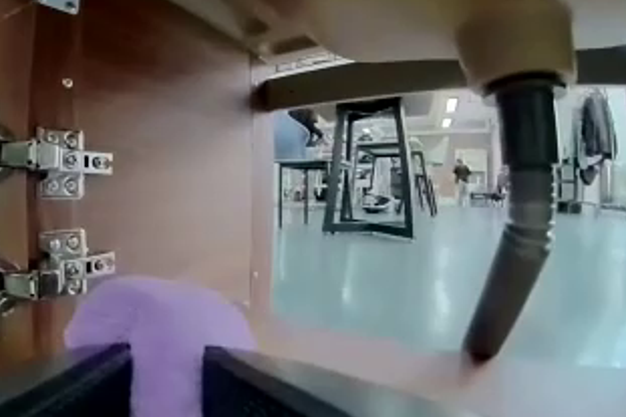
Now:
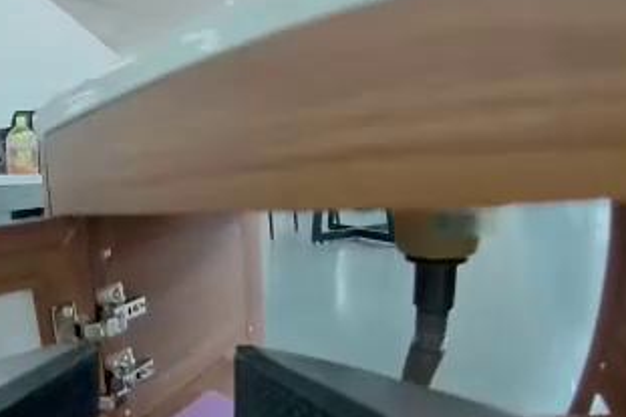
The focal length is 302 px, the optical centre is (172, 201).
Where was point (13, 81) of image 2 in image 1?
hidden
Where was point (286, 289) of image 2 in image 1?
[292, 272]
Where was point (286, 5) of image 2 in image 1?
out of view
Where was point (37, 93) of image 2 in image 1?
hidden
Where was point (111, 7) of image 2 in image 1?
out of view
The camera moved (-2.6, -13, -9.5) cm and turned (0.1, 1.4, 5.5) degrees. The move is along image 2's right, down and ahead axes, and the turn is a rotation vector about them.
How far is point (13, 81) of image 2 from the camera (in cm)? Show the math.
Match in image 1: hidden, so can't triangulate
Depth by eye ≈ 320.2 cm
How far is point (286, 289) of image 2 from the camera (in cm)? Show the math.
Match in image 1: (292, 272)
Lens distortion: too large to triangulate
Depth by eye ≈ 110.4 cm
